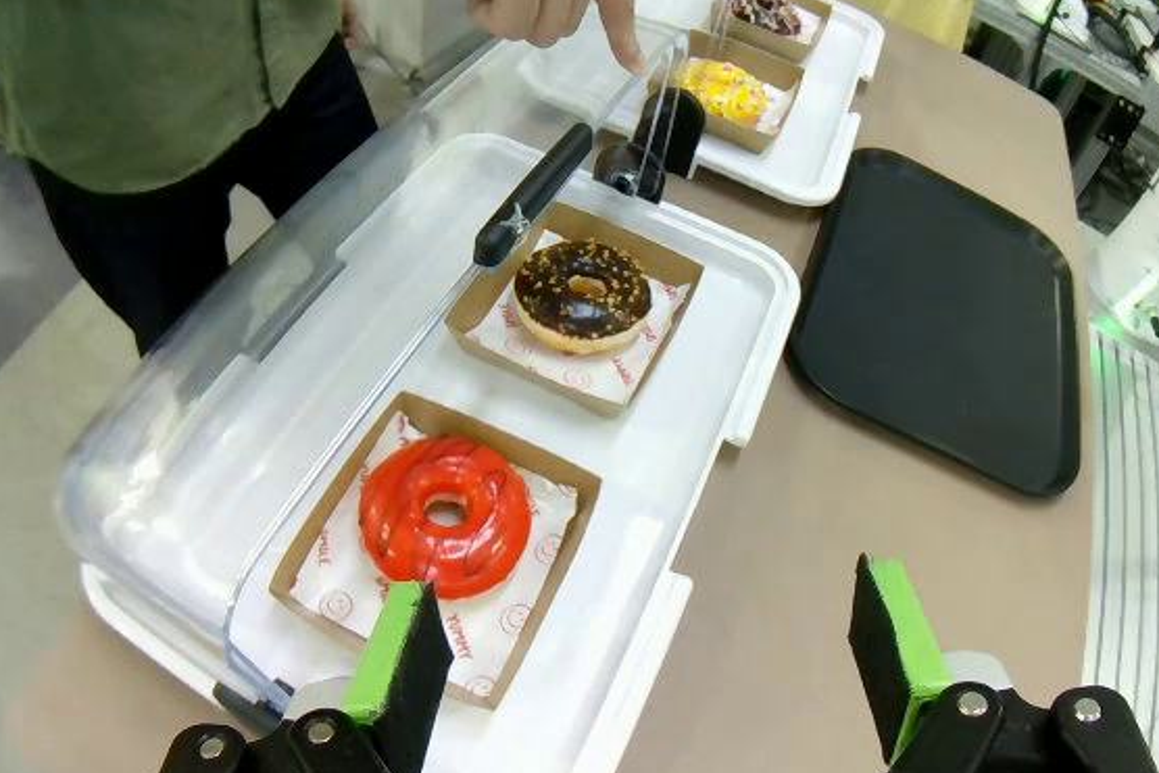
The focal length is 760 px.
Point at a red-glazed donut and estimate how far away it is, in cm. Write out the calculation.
Location: (467, 557)
Edges: (361, 518), (530, 518)
Size in pixels = 530 - 361 = 169 px
True size: about 9.2 cm
Distance from the camera = focal length * true size / size in pixels = 760 * 9.2 / 169 = 41.4 cm
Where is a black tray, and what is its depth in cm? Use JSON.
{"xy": [934, 328], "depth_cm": 58.8}
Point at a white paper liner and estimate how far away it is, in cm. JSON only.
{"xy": [342, 588], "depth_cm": 38.3}
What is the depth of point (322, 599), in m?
0.38
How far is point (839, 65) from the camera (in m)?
0.81
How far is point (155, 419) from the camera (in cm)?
38.7
